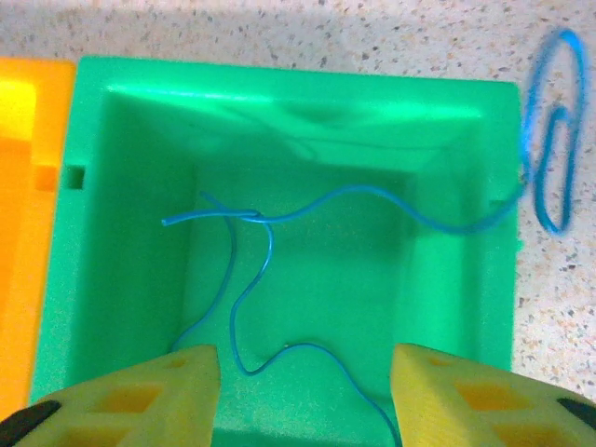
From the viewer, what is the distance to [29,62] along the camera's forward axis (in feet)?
0.34

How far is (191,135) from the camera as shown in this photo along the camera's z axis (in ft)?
0.43

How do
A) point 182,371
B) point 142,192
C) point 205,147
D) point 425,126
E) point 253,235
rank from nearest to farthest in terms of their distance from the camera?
point 182,371 < point 425,126 < point 142,192 < point 205,147 < point 253,235

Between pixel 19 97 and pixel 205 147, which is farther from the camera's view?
pixel 205 147

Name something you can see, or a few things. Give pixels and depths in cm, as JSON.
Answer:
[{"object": "green bin", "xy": [93, 186], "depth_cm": 9.8}]

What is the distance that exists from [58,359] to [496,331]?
0.364 feet

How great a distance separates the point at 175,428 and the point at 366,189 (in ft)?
0.41

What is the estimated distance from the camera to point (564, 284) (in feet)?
0.53

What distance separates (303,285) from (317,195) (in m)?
0.04

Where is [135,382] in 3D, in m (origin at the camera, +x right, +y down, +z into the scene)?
(-0.033, 0.031, 0.072)

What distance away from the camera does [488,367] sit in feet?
0.24

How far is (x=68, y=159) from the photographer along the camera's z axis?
0.319ft

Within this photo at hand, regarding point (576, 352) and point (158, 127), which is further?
point (576, 352)

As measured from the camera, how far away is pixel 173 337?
6.44 inches

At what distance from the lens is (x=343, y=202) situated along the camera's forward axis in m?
0.17

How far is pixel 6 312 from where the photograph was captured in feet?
0.32

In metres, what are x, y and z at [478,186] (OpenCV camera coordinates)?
(0.046, -0.010, 0.093)

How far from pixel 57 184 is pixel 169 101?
38mm
